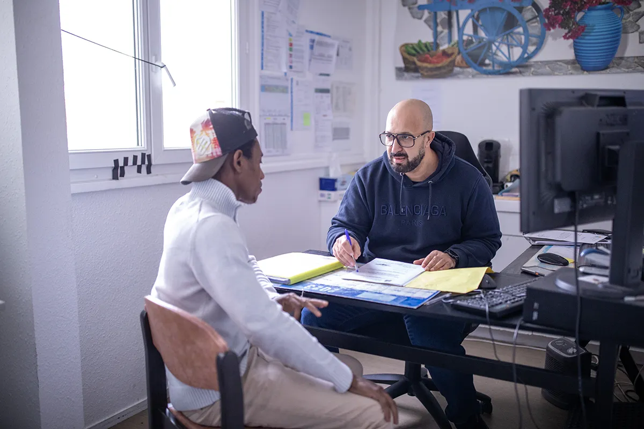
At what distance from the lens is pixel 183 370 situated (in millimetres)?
1281

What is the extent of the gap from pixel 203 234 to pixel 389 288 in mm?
579

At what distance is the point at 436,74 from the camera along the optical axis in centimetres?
373

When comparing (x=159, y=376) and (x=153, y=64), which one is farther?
(x=153, y=64)

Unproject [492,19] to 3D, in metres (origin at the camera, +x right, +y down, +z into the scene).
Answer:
(0.99, -1.13, 3.48)

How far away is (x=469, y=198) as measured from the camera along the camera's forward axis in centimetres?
219

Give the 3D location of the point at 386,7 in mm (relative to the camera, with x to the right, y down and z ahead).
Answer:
(410, -1327, 3844)

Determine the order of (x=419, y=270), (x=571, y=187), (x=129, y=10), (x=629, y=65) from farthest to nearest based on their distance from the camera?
(x=629, y=65)
(x=129, y=10)
(x=419, y=270)
(x=571, y=187)

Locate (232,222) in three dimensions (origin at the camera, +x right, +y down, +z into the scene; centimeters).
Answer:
(-20, 2, 133)

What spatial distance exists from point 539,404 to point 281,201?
159 cm

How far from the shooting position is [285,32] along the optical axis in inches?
124

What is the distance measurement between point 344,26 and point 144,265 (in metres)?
2.06

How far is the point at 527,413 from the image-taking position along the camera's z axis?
2439 mm

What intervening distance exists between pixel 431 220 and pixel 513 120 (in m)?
1.66

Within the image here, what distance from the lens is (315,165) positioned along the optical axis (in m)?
3.46

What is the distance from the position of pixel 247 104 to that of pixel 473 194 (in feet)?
4.17

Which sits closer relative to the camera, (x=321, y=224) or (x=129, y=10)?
(x=129, y=10)

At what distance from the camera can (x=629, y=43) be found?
3.22 metres

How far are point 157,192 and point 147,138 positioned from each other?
219 mm

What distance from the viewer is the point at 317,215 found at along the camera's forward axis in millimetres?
3598

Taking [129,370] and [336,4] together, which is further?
[336,4]

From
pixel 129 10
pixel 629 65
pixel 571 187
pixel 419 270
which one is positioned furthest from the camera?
pixel 629 65

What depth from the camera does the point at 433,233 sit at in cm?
218
